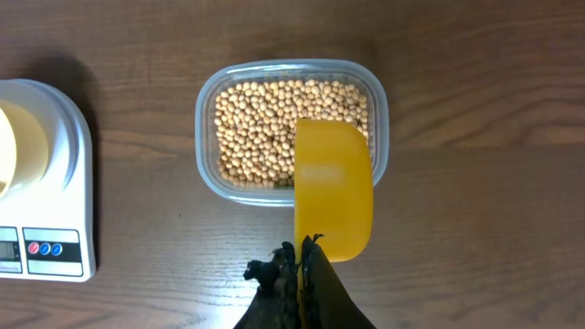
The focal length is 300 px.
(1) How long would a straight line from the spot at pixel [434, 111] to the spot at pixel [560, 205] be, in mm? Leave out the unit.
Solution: 155
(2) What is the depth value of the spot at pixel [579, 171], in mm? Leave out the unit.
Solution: 292
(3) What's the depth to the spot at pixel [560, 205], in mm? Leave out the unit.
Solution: 294
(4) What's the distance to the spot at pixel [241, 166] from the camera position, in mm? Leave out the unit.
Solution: 268
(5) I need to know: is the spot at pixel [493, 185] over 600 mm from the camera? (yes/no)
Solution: No
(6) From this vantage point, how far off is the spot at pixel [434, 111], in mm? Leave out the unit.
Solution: 304
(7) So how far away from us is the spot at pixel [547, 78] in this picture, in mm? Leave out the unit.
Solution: 293
